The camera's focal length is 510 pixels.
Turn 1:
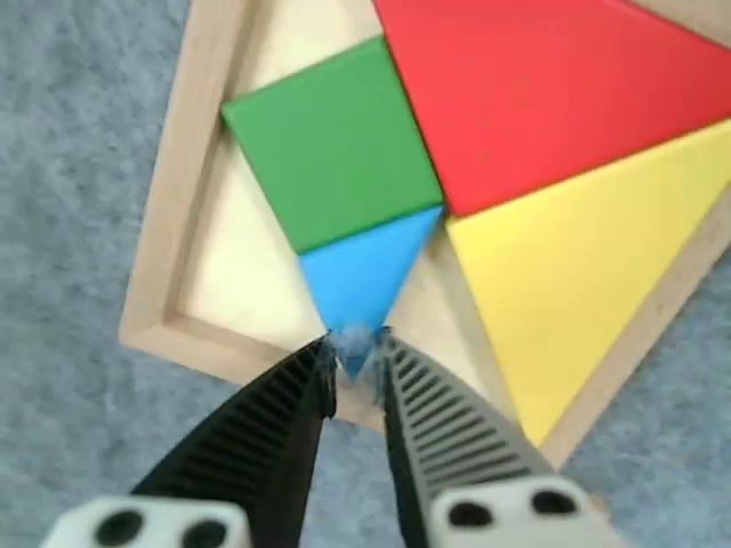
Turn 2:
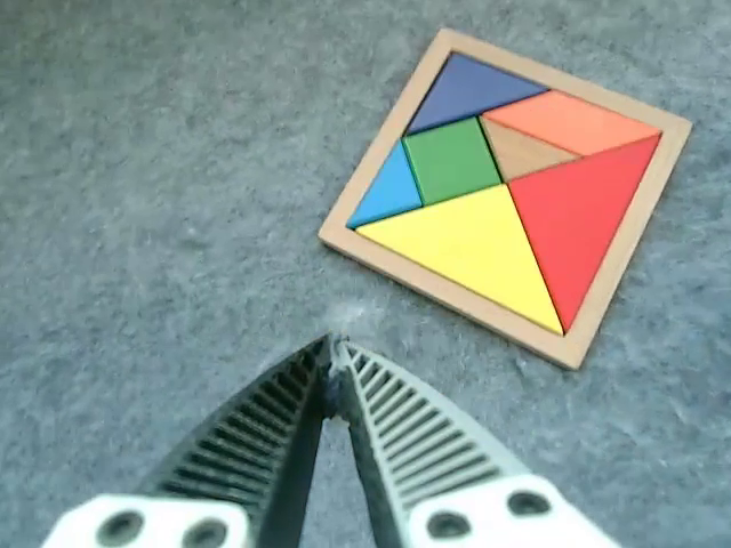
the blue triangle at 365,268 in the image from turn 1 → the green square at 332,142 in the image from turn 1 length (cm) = 2.8
